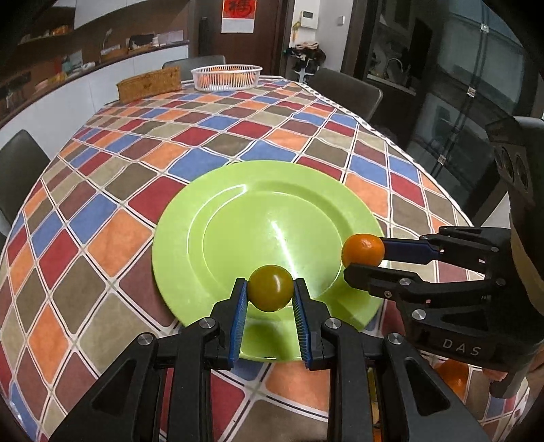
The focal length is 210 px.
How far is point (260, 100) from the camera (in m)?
0.501
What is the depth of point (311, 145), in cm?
33.7
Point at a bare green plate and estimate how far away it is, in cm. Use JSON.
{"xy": [238, 218], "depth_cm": 20.7}
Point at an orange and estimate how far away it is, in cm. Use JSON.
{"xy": [363, 249], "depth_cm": 13.5}
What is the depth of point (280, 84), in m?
0.685
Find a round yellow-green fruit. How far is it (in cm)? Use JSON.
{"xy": [270, 288], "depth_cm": 10.7}
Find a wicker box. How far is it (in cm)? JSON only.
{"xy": [150, 83], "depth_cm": 52.7}
